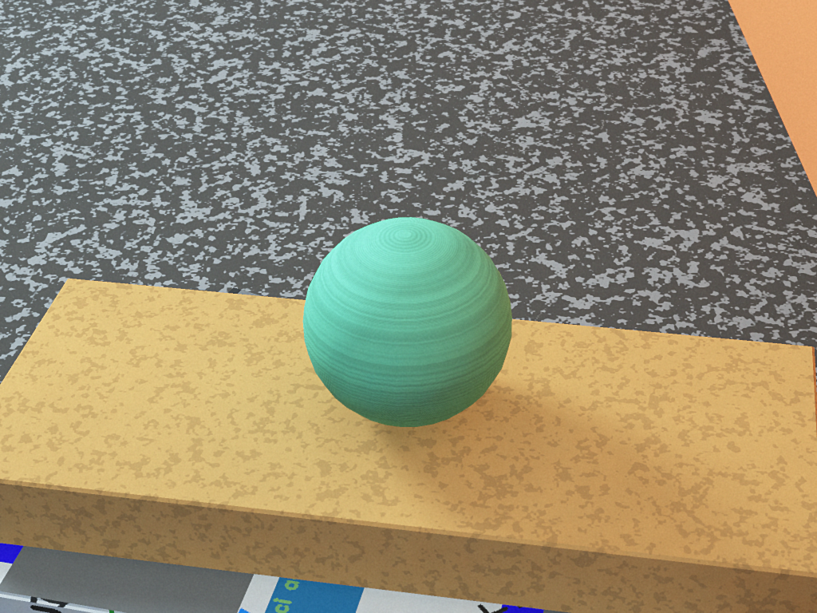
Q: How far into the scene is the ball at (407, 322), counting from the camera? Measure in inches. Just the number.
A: 14.4
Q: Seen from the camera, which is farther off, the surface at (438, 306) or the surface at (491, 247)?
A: surface at (491, 247)
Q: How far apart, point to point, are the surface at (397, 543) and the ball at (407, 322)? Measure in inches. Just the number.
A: 2.2
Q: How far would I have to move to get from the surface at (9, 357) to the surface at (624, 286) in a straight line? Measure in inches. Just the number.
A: 9.7
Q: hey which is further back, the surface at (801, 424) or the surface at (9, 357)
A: surface at (9, 357)
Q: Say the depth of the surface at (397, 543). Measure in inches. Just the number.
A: 14.7
